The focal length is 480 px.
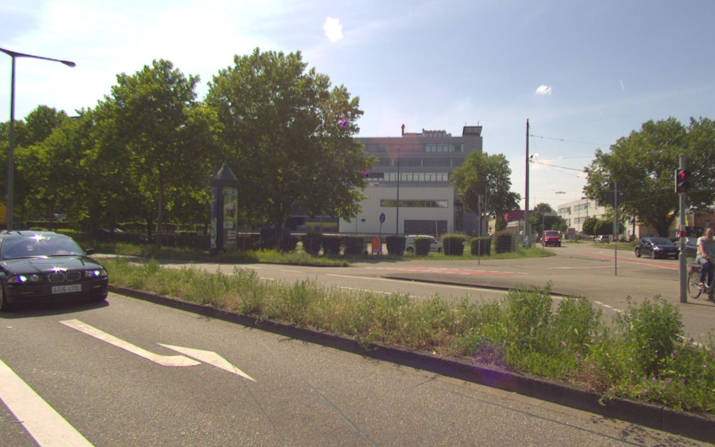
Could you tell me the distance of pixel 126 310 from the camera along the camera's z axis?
891 centimetres

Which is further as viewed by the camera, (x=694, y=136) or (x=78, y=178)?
(x=694, y=136)

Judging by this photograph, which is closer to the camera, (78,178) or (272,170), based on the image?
(272,170)

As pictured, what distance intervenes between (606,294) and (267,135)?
102 feet

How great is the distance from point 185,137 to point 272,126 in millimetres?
7126

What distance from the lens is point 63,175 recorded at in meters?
40.7

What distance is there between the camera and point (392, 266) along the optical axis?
25.2m

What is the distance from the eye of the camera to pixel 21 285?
9.22 metres

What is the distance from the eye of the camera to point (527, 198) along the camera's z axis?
3696 centimetres

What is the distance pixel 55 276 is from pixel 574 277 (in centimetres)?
1648

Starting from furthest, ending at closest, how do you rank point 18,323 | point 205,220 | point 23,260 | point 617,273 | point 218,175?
point 205,220 > point 218,175 > point 617,273 > point 23,260 > point 18,323

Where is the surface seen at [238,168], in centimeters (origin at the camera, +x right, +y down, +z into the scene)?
(-905, -410, 3753)

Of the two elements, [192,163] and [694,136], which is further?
[694,136]

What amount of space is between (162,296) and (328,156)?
31.1 meters

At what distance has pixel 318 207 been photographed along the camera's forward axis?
37814 mm

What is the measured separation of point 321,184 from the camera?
127 ft

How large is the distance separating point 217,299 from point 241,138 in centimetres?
2929

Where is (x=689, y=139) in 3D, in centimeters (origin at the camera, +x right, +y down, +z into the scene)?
(5448, -1342, 7588)

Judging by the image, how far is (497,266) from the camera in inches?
993

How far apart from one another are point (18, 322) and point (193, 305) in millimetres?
2654

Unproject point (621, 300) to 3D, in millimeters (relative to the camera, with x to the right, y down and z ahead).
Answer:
(6512, 1850, 11485)

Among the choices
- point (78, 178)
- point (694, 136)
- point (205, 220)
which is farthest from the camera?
point (694, 136)

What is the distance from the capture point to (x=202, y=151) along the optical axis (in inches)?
1285
